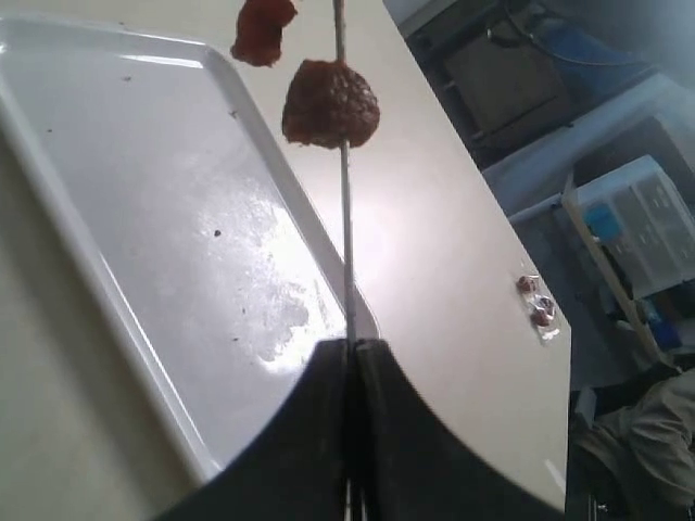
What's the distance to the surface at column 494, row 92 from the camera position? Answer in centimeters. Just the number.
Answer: 344.7
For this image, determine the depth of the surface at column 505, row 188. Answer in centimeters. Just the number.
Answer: 216.2
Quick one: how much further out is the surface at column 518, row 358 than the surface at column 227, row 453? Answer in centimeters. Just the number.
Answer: 37.7
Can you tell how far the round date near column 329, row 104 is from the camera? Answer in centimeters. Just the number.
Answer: 12.7
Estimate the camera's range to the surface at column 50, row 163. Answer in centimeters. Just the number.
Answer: 24.4
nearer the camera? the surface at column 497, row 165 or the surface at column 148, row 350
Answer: surface at column 148, row 350
